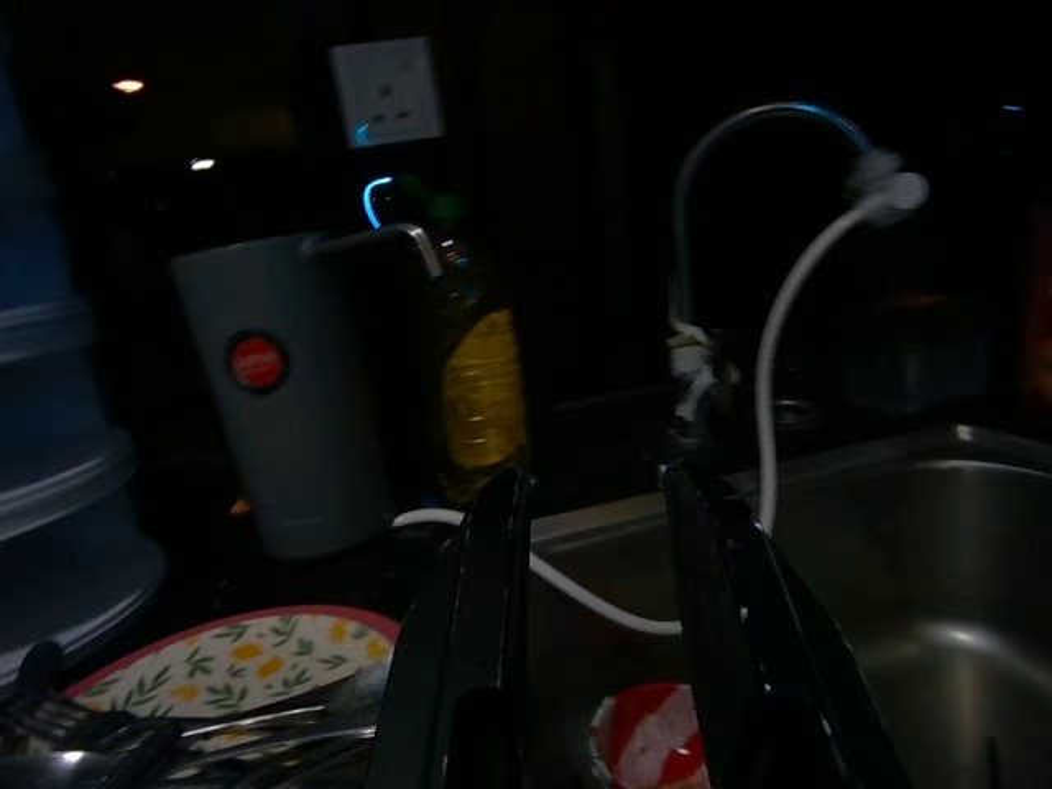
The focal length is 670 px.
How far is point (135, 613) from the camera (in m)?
0.434
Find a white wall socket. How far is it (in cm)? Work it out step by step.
Pixel: (388, 91)
Edges: (378, 42), (395, 143)
Apparent size = sqrt((395 - 378)**2 + (143 - 42)**2) = 102 px
True size ~ 7.9 cm
Depth = focal length * true size / apparent size = 670 * 7.9 / 102 = 51.9 cm
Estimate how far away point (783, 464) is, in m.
0.612
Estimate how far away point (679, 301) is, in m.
0.609
